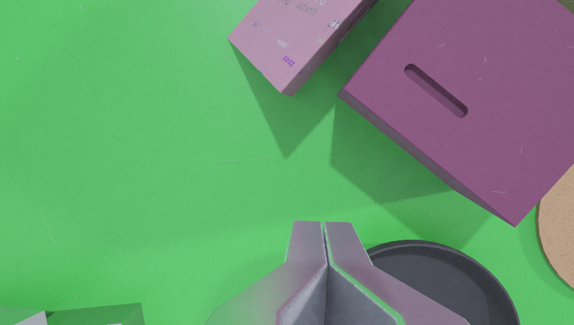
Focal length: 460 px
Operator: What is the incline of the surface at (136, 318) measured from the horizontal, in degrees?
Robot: 90
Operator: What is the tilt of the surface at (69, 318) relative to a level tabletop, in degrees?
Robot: 90
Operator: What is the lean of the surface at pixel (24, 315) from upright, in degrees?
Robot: 0
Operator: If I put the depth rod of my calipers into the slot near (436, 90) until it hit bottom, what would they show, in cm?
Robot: 0.4
